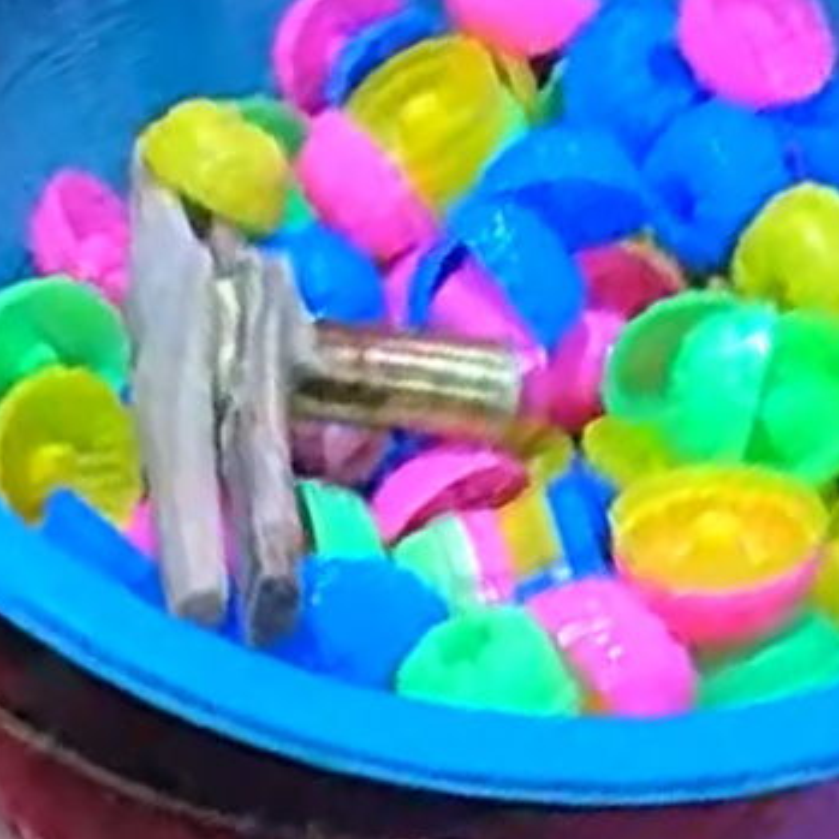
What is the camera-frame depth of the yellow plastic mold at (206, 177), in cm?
63.9
